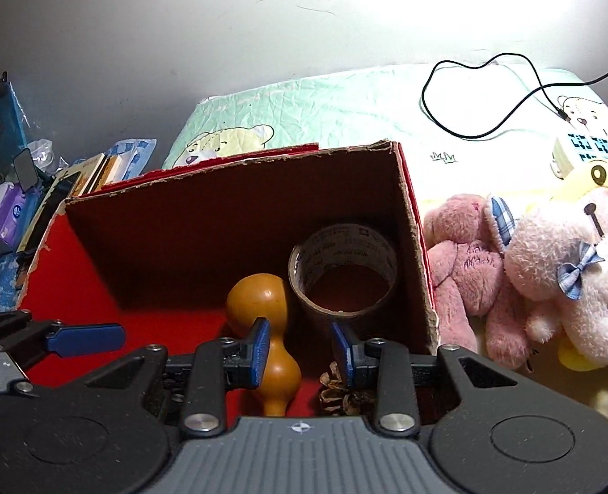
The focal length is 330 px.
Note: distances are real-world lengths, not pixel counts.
Pixel (431, 48) and pixel (399, 93) sit about 13.5 cm from each other.
Pixel (255, 20) and pixel (100, 238) sit about 43.0 cm from each other.
Pixel (385, 353) and pixel (397, 298) sit about 14.1 cm from each other.
